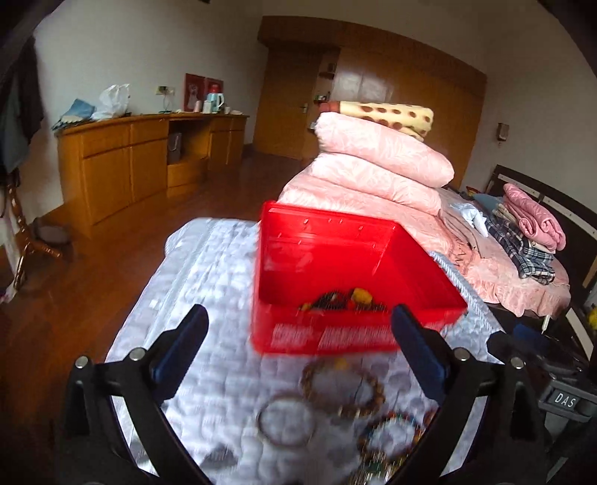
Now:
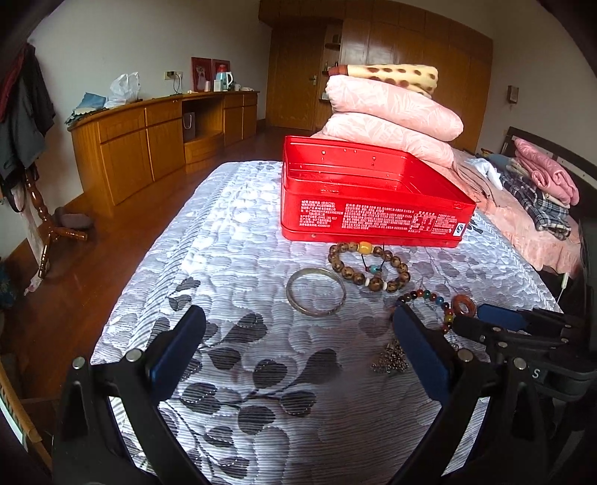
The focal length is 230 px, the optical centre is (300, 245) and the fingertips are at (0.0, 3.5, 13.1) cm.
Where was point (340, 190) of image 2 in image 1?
[319, 317]
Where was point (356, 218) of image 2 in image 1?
[334, 339]
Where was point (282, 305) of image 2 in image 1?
[252, 435]
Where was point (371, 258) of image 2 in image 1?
[347, 379]
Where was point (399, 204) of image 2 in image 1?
[383, 323]
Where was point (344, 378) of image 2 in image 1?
out of view
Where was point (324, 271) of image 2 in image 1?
[296, 398]
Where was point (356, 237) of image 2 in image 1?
[333, 352]
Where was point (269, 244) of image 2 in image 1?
[239, 358]
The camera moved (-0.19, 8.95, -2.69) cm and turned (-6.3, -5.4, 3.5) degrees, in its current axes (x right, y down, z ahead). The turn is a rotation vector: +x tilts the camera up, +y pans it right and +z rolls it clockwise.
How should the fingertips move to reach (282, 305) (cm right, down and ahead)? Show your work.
Same point in image 1: (252, 435)
Lens distortion: too large to triangulate
Depth by eye ≈ 17.5 cm
Right of the camera = (x - centre x) × depth / focal length = (282 - 300) × 17.5 / 230 = -1.4 cm
Down from the camera = (y - centre y) × depth / focal length = (305 - 245) × 17.5 / 230 = 4.6 cm
From the fingertips = (right, down, depth) - fingertips = (-1.4, 4.6, 17.5) - (0.0, 3.5, 13.1) = (-1.4, 1.1, 4.4) cm
If I closed now, would that point be between the fingertips? no
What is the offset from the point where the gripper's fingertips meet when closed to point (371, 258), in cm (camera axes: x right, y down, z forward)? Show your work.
Same point in image 1: (347, 379)
Lens distortion: too large to triangulate
Depth by eye ≈ 23.1 cm
Right of the camera ≈ 7.4 cm
Down from the camera ≈ 1.4 cm
From the fingertips = (right, down, depth) - fingertips = (7.4, 1.4, 23.1) - (0.0, 3.5, 13.1) = (7.4, -2.1, 10.0) cm
If I closed now, would that point be between the fingertips? no
